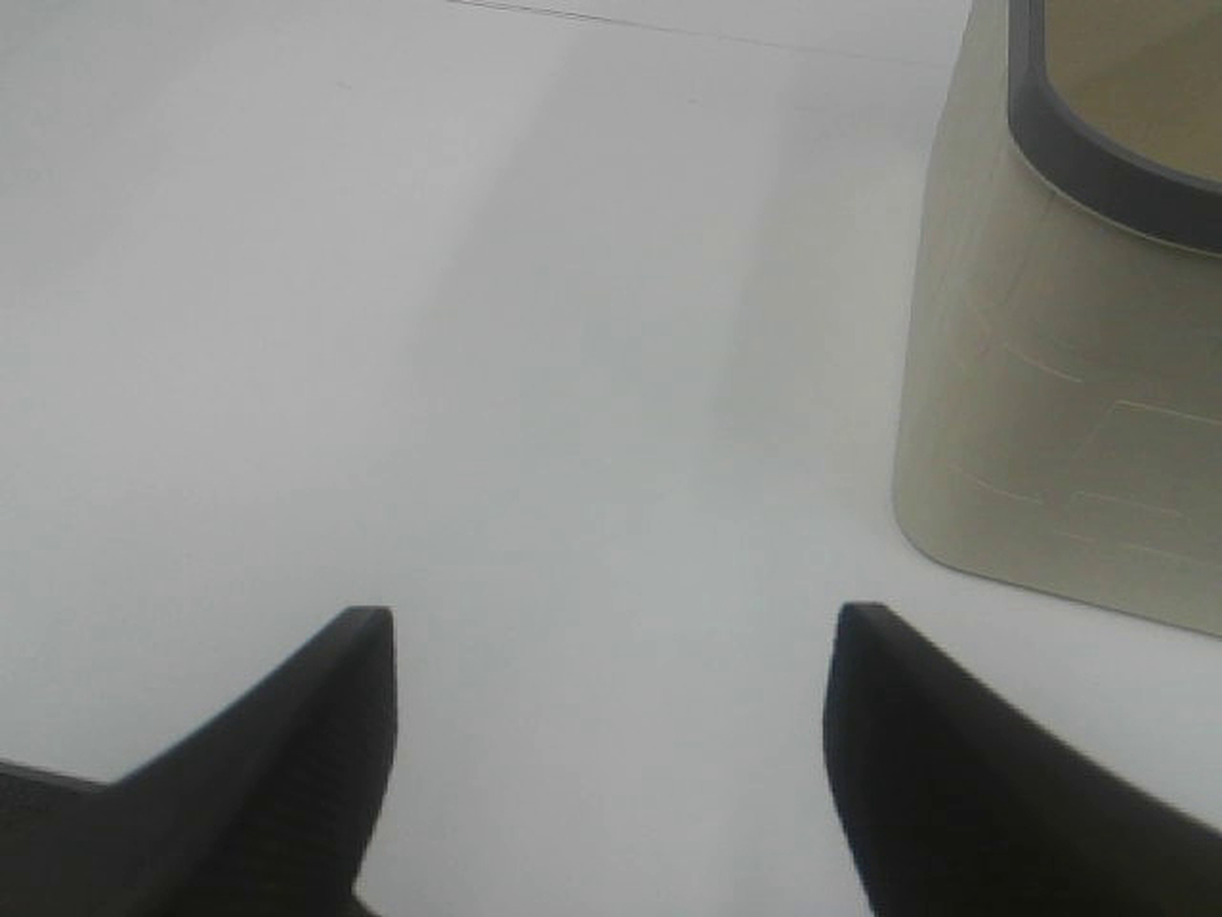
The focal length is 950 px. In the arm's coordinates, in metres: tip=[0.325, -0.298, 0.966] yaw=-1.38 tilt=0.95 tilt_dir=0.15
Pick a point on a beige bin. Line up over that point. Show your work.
Beige bin: pixel (1070, 423)
Going straight down, the gripper lands: below the picture
Offset right in the picture: about 0.165 m
Offset up in the picture: about 0.135 m
Picture right, in the arm's axes = (cos(yaw), sin(yaw)) = (cos(-1.38), sin(-1.38)) = (0.190, -0.982)
Picture up, in the arm's axes = (-sin(yaw), cos(yaw)) = (0.982, 0.190)
Move = offset right * picture right + offset up * picture up = 0.165 * (0.190, -0.982) + 0.135 * (0.982, 0.190) = (0.164, -0.136) m
Target = tip + move = (0.325, -0.298) + (0.164, -0.136) = (0.489, -0.434) m
Distance to move = sqrt(0.164^2 + (-0.136)^2) = 0.213 m
Lined up to begin with (within 0.02 m)? 0.213 >= 0.02, so no
